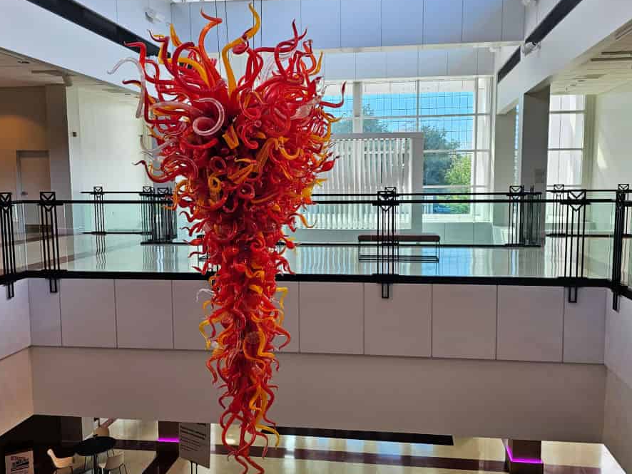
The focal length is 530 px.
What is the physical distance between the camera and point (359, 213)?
9.46 meters

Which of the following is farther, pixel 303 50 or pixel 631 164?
pixel 631 164

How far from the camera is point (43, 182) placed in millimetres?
12239

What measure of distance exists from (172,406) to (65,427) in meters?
6.33

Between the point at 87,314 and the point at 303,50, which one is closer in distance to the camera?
the point at 303,50

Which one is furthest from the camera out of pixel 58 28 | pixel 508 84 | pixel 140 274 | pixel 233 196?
pixel 508 84

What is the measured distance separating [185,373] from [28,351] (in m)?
2.05

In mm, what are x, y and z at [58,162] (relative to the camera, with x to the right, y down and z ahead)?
(-5730, -1653, 11722)

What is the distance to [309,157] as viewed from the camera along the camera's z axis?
7.16 ft

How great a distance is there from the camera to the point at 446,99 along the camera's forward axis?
17184 millimetres

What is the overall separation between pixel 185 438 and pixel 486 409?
16.9ft

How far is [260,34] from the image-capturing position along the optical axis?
414 inches

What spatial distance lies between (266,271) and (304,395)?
4.34 metres

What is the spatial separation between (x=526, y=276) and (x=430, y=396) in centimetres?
172

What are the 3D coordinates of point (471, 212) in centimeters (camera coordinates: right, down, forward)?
(332, -52, 1120)

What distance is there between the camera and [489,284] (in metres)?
5.76

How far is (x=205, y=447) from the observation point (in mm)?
8610

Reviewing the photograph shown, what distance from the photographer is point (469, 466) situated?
10.1 m

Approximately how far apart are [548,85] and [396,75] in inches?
246

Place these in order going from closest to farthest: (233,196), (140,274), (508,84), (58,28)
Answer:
(233,196)
(140,274)
(58,28)
(508,84)

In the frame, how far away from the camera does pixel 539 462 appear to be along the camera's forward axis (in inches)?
381

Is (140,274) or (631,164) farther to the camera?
(631,164)

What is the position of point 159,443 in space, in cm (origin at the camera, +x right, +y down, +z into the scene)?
(-328, 434, 1113)
